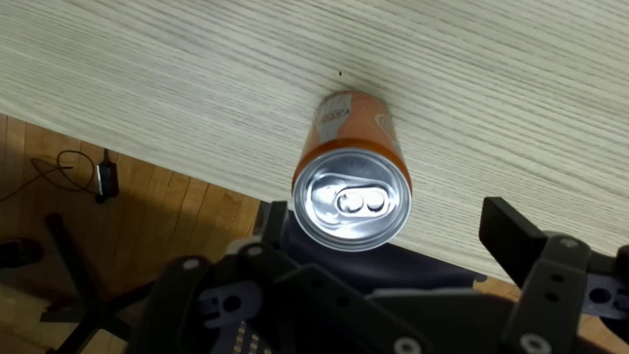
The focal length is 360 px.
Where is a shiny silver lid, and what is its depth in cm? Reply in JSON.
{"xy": [352, 191], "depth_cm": 16.0}
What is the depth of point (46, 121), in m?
0.275
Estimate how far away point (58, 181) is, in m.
1.193
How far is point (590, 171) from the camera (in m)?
0.253
